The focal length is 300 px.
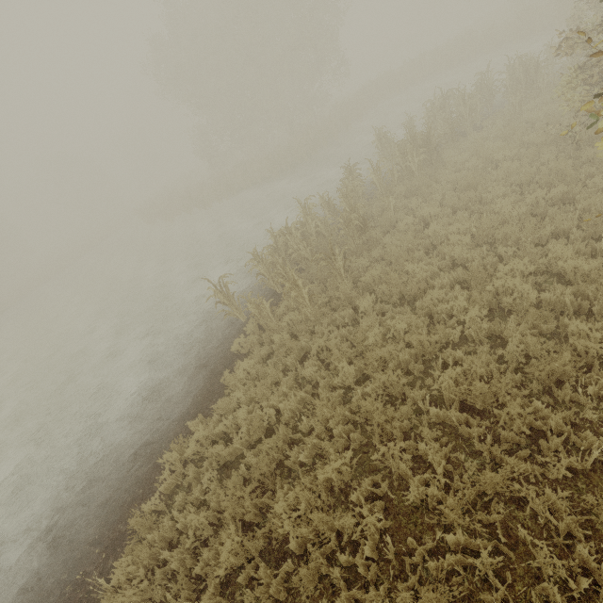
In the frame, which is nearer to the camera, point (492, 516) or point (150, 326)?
point (492, 516)

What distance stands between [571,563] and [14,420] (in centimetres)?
1813

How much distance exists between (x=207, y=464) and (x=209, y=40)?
1295 inches

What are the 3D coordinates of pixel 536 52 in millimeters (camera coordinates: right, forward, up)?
(14729, 18891, 15614)

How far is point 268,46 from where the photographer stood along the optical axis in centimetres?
2409

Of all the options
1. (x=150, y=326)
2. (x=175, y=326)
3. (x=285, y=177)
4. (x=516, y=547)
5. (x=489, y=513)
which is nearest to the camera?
(x=516, y=547)

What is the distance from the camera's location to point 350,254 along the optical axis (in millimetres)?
10102

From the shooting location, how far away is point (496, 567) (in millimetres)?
3549

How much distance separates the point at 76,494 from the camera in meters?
7.77

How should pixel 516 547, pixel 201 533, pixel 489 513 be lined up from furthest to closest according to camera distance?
pixel 201 533
pixel 489 513
pixel 516 547

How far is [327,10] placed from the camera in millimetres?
24500

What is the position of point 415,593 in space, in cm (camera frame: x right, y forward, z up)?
(142, 375, -363)

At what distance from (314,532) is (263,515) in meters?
1.46

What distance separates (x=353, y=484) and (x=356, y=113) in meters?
28.8

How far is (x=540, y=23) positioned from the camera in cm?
2142

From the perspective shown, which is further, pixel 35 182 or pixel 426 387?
pixel 35 182

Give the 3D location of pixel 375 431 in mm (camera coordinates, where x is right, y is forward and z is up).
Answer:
(1239, 5051, -2170)

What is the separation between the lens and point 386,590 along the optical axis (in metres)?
3.88

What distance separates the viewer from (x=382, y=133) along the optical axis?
14.0m

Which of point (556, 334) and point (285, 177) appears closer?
point (556, 334)
